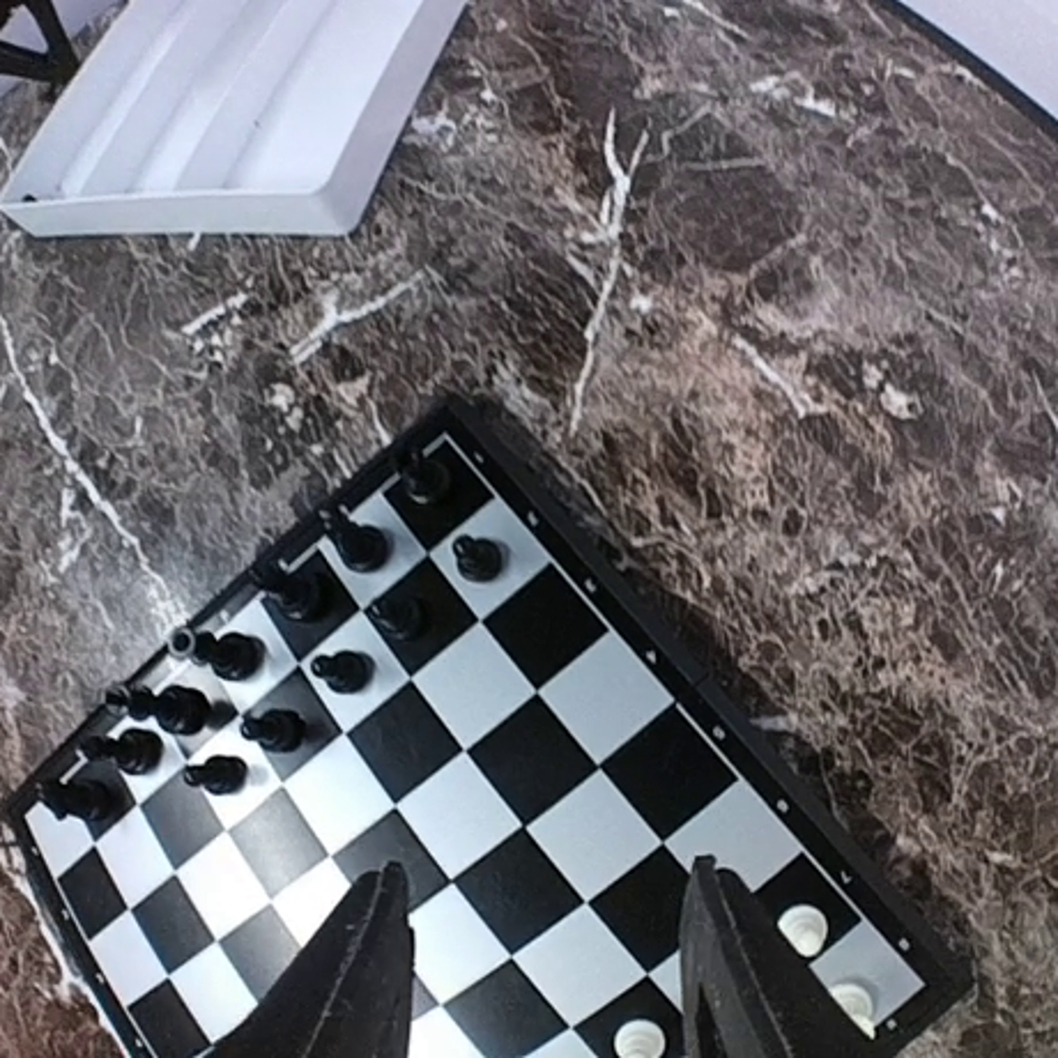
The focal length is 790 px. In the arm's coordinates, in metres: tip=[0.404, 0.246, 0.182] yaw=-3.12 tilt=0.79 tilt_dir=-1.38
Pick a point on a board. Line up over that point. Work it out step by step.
Board: at (537, 753)
Going straight down, the gripper lands at: (631, 825)
Error right in the picture ≈ -0.030 m
Error up in the picture ≈ 0.025 m
Picture right, in the arm's axes = (cos(yaw), sin(yaw)) = (cos(-3.12), sin(-3.12)) = (-1.000, -0.022)
Picture up, in the arm's axes = (-sin(yaw), cos(yaw)) = (0.022, -1.000)
Move = error right · picture right + error up · picture up = -0.030 · (-1.000, -0.022) + 0.025 · (0.022, -1.000) = (0.031, -0.024) m
New position = tip + move = (0.404, 0.246) + (0.031, -0.024) = (0.435, 0.222) m
Distance to move = √(0.031² + (-0.024)²) = 0.039 m
Lined up before moving (within 0.02 m)? 0.039 ≥ 0.02, so no
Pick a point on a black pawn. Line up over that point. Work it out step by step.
Black pawn: at (221, 776)
Going straight down, the gripper lands at: (631, 825)
Error right in the picture ≈ -0.146 m
Error up in the picture ≈ 0.012 m
Picture right, in the arm's axes = (cos(yaw), sin(yaw)) = (cos(-3.12), sin(-3.12)) = (-1.000, -0.022)
Picture up, in the arm's axes = (-sin(yaw), cos(yaw)) = (0.022, -1.000)
Move = error right · picture right + error up · picture up = -0.146 · (-1.000, -0.022) + 0.012 · (0.022, -1.000) = (0.146, -0.009) m
New position = tip + move = (0.404, 0.246) + (0.146, -0.009) = (0.550, 0.237) m
Distance to move = √(0.146² + (-0.009)²) = 0.146 m
Lined up before moving (within 0.02 m)? 0.146 ≥ 0.02, so no
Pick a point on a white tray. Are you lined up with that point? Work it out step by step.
White tray: at (240, 104)
Going straight down, the gripper lands at: (631, 825)
Error right in the picture ≈ -0.201 m
Error up in the picture ≈ 0.363 m
Picture right, in the arm's axes = (cos(yaw), sin(yaw)) = (cos(-3.12), sin(-3.12)) = (-1.000, -0.022)
Picture up, in the arm's axes = (-sin(yaw), cos(yaw)) = (0.022, -1.000)
Move = error right · picture right + error up · picture up = -0.201 · (-1.000, -0.022) + 0.363 · (0.022, -1.000) = (0.209, -0.359) m
New position = tip + move = (0.404, 0.246) + (0.209, -0.359) = (0.613, -0.113) m
Distance to move = √(0.209² + (-0.359)²) = 0.415 m
Lined up (within 0.02 m)? 0.415 ≥ 0.02, so no
